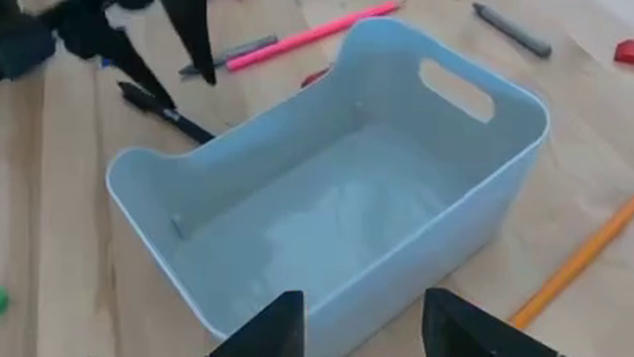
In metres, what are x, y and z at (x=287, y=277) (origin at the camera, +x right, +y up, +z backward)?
(-0.017, -0.057, -0.298)

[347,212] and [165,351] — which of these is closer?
[165,351]

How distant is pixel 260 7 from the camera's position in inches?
19.70

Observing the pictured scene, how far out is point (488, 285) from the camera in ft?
0.94

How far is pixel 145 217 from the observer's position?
0.916 ft

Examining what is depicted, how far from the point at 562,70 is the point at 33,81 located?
0.44m

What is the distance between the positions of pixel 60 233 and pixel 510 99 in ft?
0.94

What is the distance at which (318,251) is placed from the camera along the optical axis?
0.31m

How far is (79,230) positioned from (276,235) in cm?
13.3

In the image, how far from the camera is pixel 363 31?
32.4cm

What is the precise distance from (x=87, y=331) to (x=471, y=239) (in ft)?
0.72

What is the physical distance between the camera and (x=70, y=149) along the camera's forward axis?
1.290ft

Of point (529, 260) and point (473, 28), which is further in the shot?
point (473, 28)

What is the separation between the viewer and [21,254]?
1.083 ft

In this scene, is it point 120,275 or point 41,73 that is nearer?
point 120,275

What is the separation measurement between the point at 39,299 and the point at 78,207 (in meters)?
0.07

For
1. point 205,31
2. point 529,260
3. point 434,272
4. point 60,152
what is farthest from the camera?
point 60,152

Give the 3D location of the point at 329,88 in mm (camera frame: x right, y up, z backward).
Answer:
(8, 57, -336)

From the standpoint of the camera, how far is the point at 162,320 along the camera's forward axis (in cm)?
28.9

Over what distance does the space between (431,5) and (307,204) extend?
0.25 metres

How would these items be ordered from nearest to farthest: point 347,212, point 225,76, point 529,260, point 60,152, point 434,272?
point 434,272, point 529,260, point 347,212, point 60,152, point 225,76

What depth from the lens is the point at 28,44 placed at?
0.29 meters

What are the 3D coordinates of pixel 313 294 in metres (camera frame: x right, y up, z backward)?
(-0.002, -0.065, -0.288)
